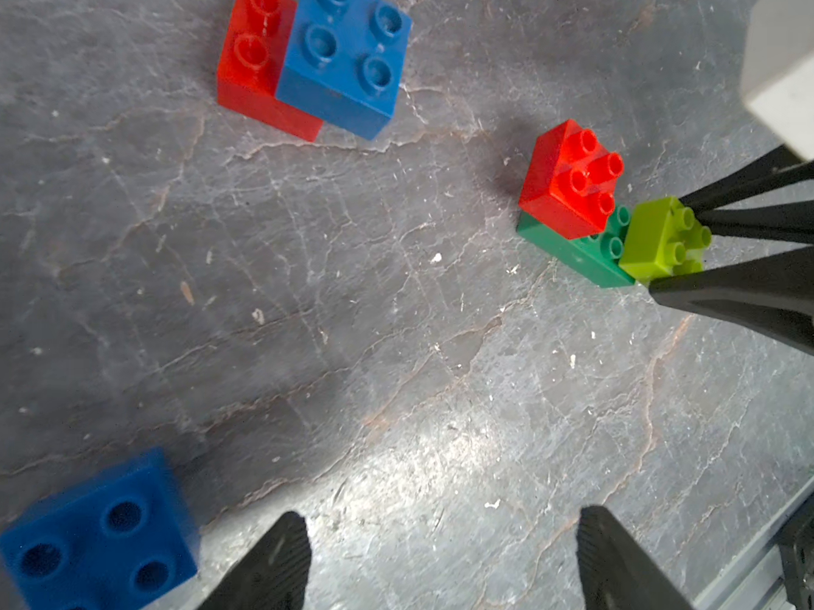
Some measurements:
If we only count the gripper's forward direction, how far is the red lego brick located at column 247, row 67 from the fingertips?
About 7.1 cm.
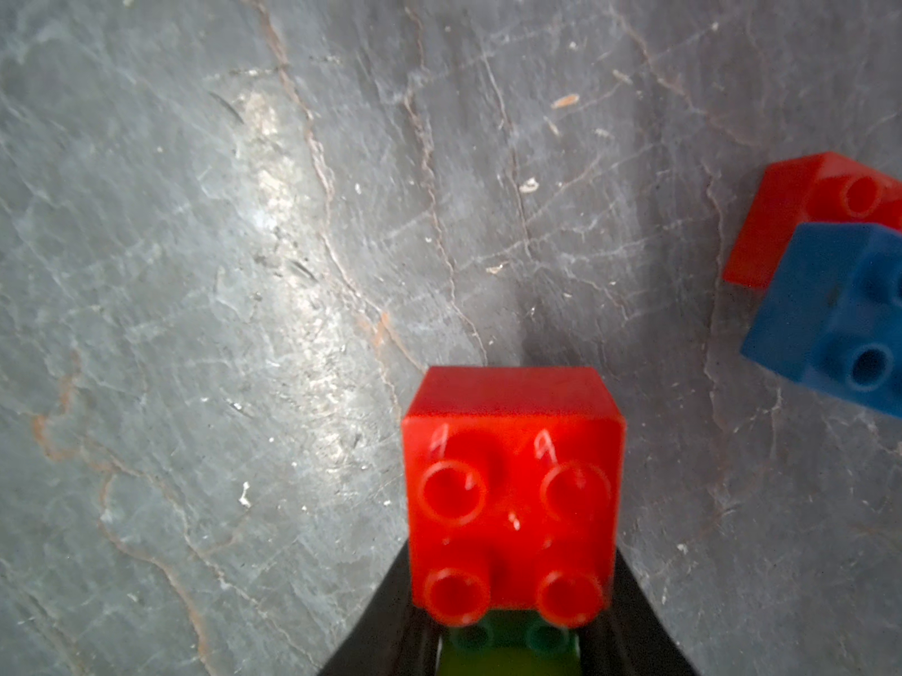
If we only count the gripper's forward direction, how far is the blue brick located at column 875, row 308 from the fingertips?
About 0.7 cm.
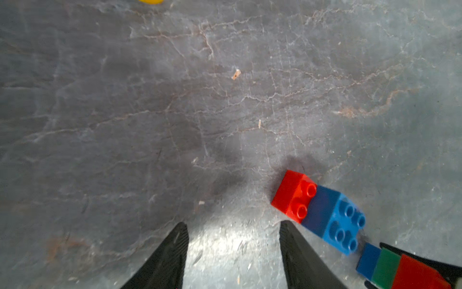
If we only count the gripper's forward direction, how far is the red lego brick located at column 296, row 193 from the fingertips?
About 2.8 cm.
